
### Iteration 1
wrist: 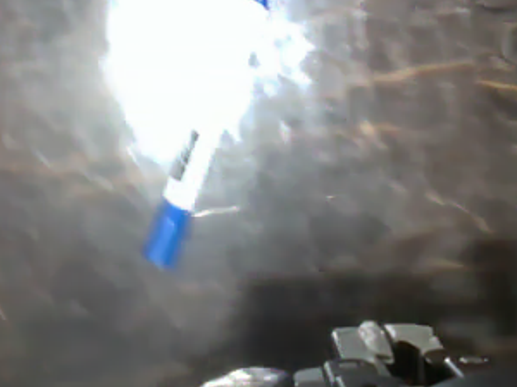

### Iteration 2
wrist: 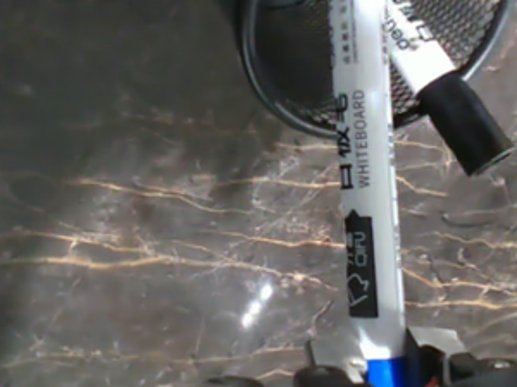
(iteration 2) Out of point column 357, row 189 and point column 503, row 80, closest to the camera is point column 357, row 189.
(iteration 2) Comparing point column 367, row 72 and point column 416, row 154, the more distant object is point column 416, row 154.
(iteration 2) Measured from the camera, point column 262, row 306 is 42.8 cm away.
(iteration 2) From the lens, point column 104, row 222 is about 36.1 cm away.
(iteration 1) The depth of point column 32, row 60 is 39.3 cm.
